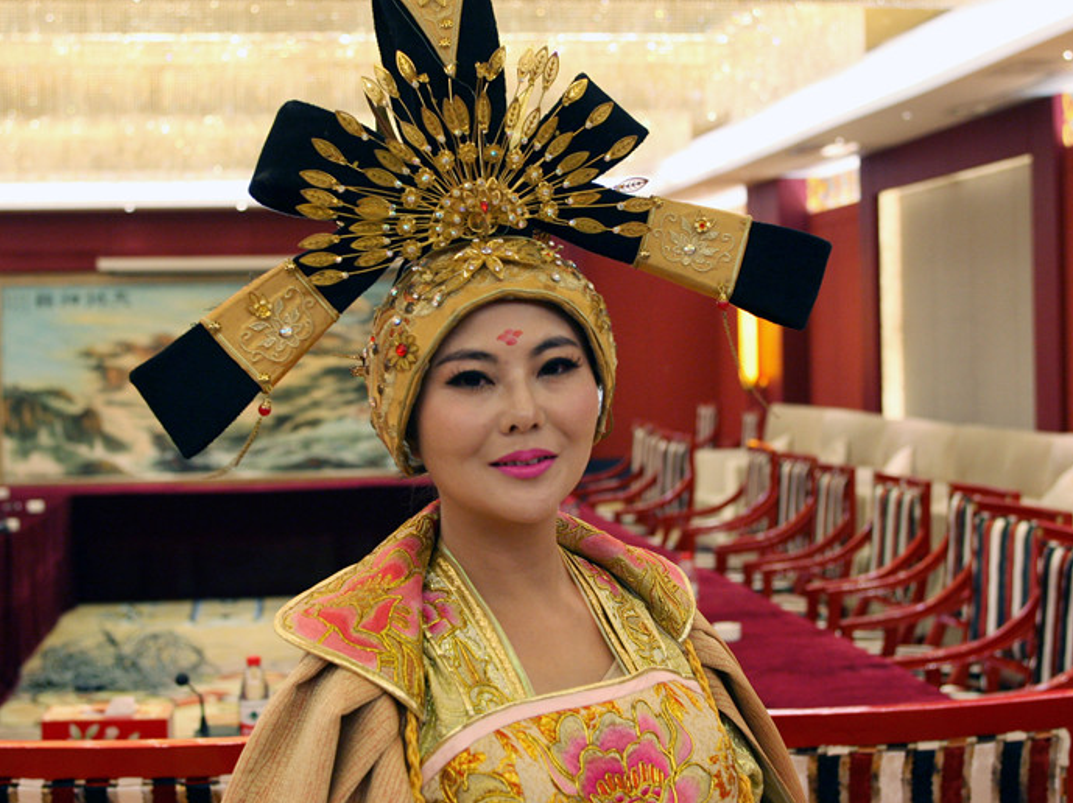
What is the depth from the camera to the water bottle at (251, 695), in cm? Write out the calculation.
Opposite edges: (259, 656), (245, 736)
Real size across the view ≈ 21.2 cm
Size in the image = √((259 - 245)² + (736 - 656)²) = 81 px
Focal length ≈ 1310 px
Distance from the camera = focal length × real size / size in the image = 1310 × 21.2 / 81 = 342.9 cm
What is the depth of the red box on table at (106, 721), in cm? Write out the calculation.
Opposite edges: (41, 718), (171, 718)
Real size across the view ≈ 29.0 cm
Size in the image = 171 - 41 = 130 px
Distance from the camera = focal length × real size / size in the image = 1310 × 29.0 / 130 = 292.2 cm
